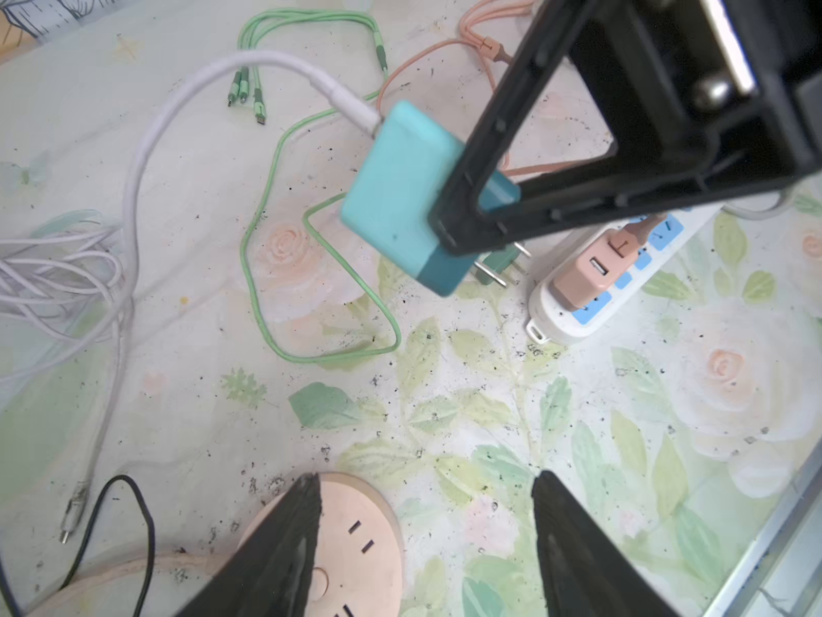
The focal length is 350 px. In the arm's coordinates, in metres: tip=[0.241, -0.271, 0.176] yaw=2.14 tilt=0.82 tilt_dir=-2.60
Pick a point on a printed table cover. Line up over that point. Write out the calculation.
Printed table cover: pixel (481, 416)
Going straight down, the gripper lands at: (417, 459)
Gap right in the image ≈ 0.047 m
Gap up in the image ≈ 0.027 m
Image right, in the arm's axes = (cos(yaw), sin(yaw)) = (cos(2.14), sin(2.14)) = (-0.539, 0.842)
Image up, in the arm's axes = (-sin(yaw), cos(yaw)) = (-0.842, -0.539)
Move = gap right * image right + gap up * image up = 0.047 * (-0.539, 0.842) + 0.027 * (-0.842, -0.539) = (-0.048, 0.025) m
New position = tip + move = (0.241, -0.271) + (-0.048, 0.025) = (0.193, -0.246) m
Length of the move = sqrt((-0.048)^2 + 0.025^2) = 0.054 m
Already lined up (within 0.02 m)? 0.054 >= 0.02, so no
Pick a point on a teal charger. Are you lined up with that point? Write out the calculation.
Teal charger: pixel (402, 192)
Going straight down, the gripper lands at: (417, 459)
Gap right in the image ≈ -0.008 m
Gap up in the image ≈ 0.077 m
Image right, in the arm's axes = (cos(yaw), sin(yaw)) = (cos(2.14), sin(2.14)) = (-0.539, 0.842)
Image up, in the arm's axes = (-sin(yaw), cos(yaw)) = (-0.842, -0.539)
Move = gap right * image right + gap up * image up = -0.008 * (-0.539, 0.842) + 0.077 * (-0.842, -0.539) = (-0.061, -0.048) m
New position = tip + move = (0.241, -0.271) + (-0.061, -0.048) = (0.180, -0.319) m
Length of the move = sqrt((-0.061)^2 + (-0.048)^2) = 0.078 m
Lined up (within 0.02 m)? 0.078 >= 0.02, so no
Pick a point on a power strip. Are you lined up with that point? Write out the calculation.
Power strip: pixel (548, 315)
Going straight down, the gripper lands at: (417, 459)
Gap right in the image ≈ 0.096 m
Gap up in the image ≈ 0.091 m
Image right, in the arm's axes = (cos(yaw), sin(yaw)) = (cos(2.14), sin(2.14)) = (-0.539, 0.842)
Image up, in the arm's axes = (-sin(yaw), cos(yaw)) = (-0.842, -0.539)
Move = gap right * image right + gap up * image up = 0.096 * (-0.539, 0.842) + 0.091 * (-0.842, -0.539) = (-0.128, 0.032) m
New position = tip + move = (0.241, -0.271) + (-0.128, 0.032) = (0.113, -0.239) m
Length of the move = sqrt((-0.128)^2 + 0.032^2) = 0.132 m
Lined up (within 0.02 m)? 0.132 >= 0.02, so no
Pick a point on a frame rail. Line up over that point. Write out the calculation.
Frame rail: pixel (813, 540)
Going straight down, the gripper lands at: (417, 459)
Gap right in the image ≈ 0.281 m
Gap up in the image ≈ -0.051 m
Image right, in the arm's axes = (cos(yaw), sin(yaw)) = (cos(2.14), sin(2.14)) = (-0.539, 0.842)
Image up, in the arm's axes = (-sin(yaw), cos(yaw)) = (-0.842, -0.539)
Move = gap right * image right + gap up * image up = 0.281 * (-0.539, 0.842) + (-0.051) * (-0.842, -0.539) = (-0.109, 0.264) m
New position = tip + move = (0.241, -0.271) + (-0.109, 0.264) = (0.132, -0.007) m
Length of the move = sqrt((-0.109)^2 + 0.264^2) = 0.286 m
Already lined up (within 0.02 m)? 0.286 >= 0.02, so no
